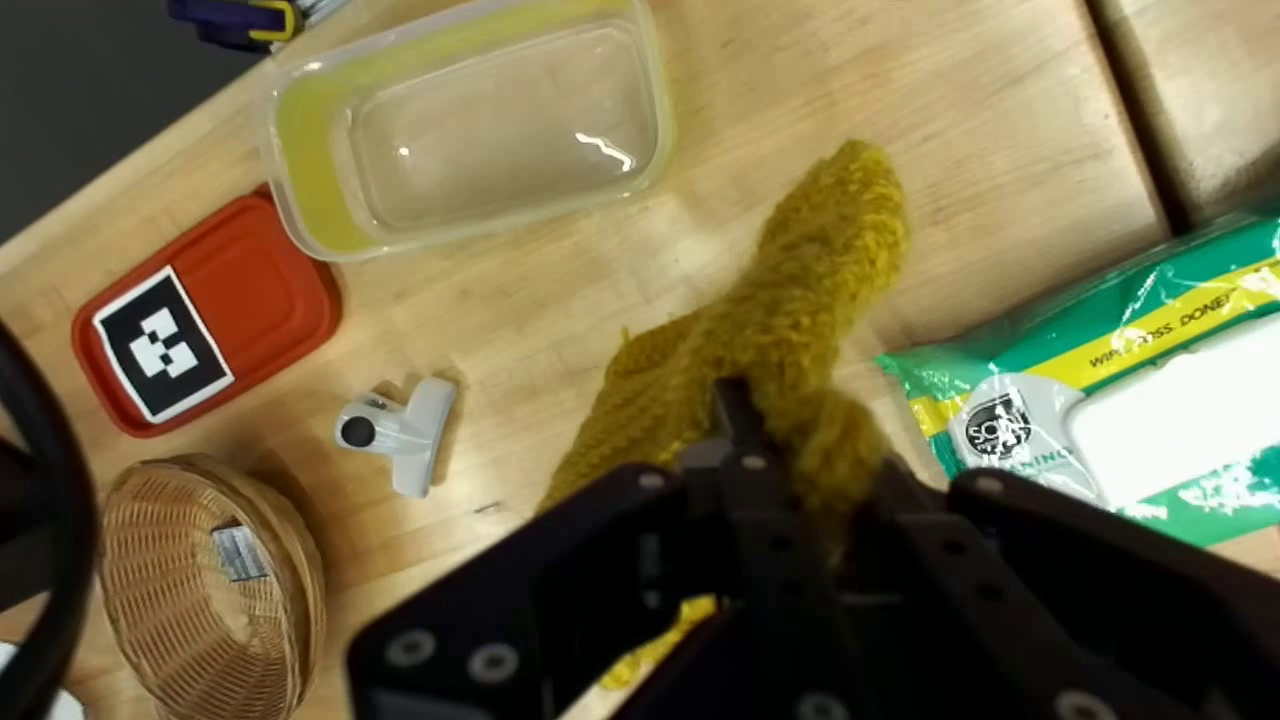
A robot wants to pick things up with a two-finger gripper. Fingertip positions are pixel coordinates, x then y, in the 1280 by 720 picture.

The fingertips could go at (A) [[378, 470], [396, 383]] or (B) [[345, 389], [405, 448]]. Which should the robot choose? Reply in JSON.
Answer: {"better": "A", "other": "slips"}

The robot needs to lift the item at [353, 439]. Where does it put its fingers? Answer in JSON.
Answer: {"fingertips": [[379, 472], [395, 386]]}

